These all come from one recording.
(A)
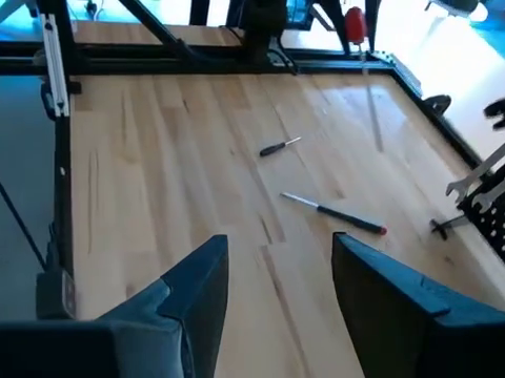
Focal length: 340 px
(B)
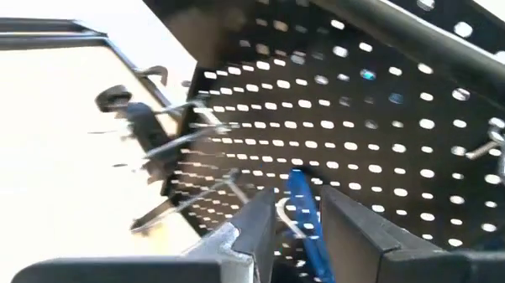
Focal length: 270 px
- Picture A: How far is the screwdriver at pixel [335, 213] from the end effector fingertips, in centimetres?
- approx. 43.5 centimeters
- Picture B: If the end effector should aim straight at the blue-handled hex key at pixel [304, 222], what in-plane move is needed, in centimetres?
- 1.8 centimeters right; 9.6 centimeters down
